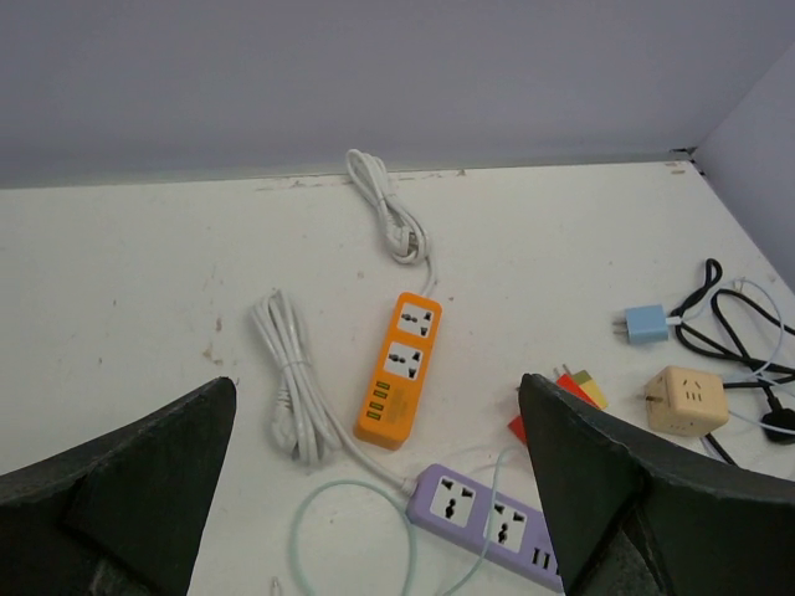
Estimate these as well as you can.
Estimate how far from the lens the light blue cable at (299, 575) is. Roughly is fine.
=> Around 0.39m.
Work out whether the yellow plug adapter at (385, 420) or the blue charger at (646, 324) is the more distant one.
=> Probably the blue charger.
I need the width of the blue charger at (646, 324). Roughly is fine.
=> Probably around 0.05m.
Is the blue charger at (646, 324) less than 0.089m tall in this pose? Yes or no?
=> yes
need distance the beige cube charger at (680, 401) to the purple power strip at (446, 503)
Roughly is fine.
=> That's roughly 0.27m.
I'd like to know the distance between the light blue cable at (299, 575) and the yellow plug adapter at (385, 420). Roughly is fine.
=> Around 0.14m.
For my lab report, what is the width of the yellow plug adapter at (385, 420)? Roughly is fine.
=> Probably around 0.05m.
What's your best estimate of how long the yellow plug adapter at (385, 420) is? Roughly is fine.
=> Maybe 0.16m.
